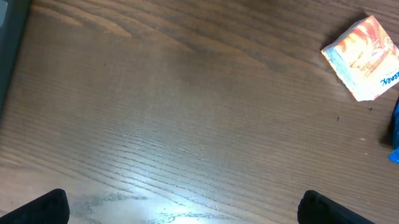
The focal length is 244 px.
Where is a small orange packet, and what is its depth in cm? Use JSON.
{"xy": [367, 57], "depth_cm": 25.0}
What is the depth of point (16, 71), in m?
0.291
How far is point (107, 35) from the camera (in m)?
0.285
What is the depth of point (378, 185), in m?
0.289
